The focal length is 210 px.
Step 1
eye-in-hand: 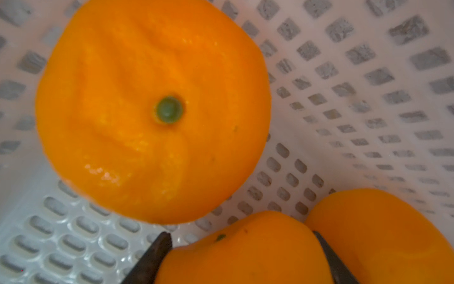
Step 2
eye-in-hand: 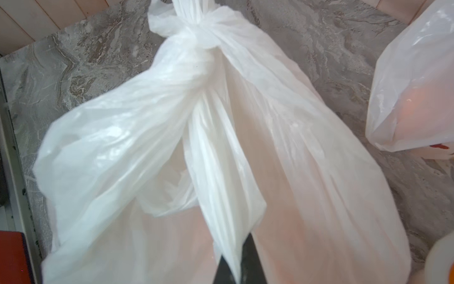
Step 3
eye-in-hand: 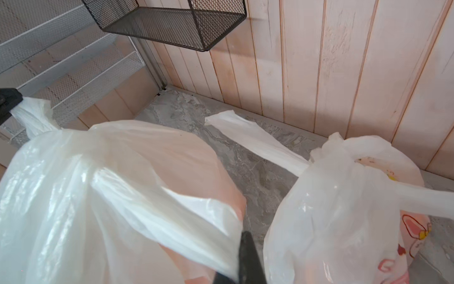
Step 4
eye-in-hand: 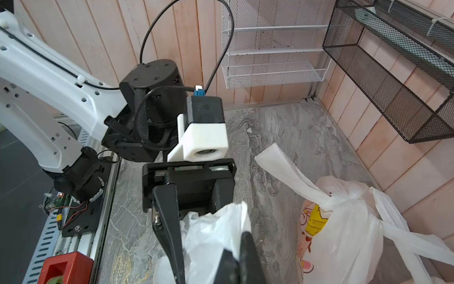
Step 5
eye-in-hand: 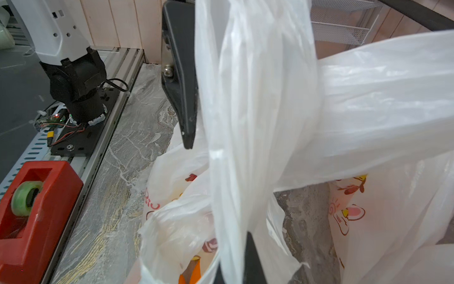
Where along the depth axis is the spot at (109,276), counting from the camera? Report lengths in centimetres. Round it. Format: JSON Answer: {"answer_cm": 32}
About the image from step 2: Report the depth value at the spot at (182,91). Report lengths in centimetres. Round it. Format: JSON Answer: {"answer_cm": 9}
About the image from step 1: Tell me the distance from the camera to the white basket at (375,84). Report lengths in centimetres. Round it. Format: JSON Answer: {"answer_cm": 7}
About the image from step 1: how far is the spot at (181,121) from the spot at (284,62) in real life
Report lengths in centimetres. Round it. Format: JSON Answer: {"answer_cm": 5}
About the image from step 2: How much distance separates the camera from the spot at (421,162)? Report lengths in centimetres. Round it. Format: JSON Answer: {"answer_cm": 28}
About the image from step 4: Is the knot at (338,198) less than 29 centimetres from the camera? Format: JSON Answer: {"answer": false}
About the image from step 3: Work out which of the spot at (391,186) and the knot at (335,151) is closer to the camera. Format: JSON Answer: {"answer": "spot at (391,186)"}
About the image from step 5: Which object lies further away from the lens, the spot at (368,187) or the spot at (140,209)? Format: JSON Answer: {"answer": "spot at (140,209)"}
